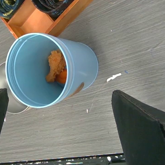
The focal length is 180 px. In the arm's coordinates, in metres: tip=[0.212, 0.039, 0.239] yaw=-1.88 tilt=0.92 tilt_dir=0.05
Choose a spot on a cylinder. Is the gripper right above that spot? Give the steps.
Cylinder: pixel (80, 63)
Where the gripper would land: (109, 76)
Gap right in the picture: about -0.023 m
Gap up in the picture: about 0.026 m
Picture right, in the arm's axes = (cos(yaw), sin(yaw)) = (cos(-1.88), sin(-1.88)) = (-0.304, -0.953)
Picture up, in the arm's axes = (-sin(yaw), cos(yaw)) = (0.953, -0.304)
Move = gap right * picture right + gap up * picture up = -0.023 * (-0.304, -0.953) + 0.026 * (0.953, -0.304) = (0.032, 0.014) m
Goal = tip + move = (0.212, 0.039) + (0.032, 0.014) = (0.244, 0.053) m
Length of the move = sqrt(0.032^2 + 0.014^2) = 0.035 m
Lined up (within 0.02 m)? 0.035 >= 0.02, so no
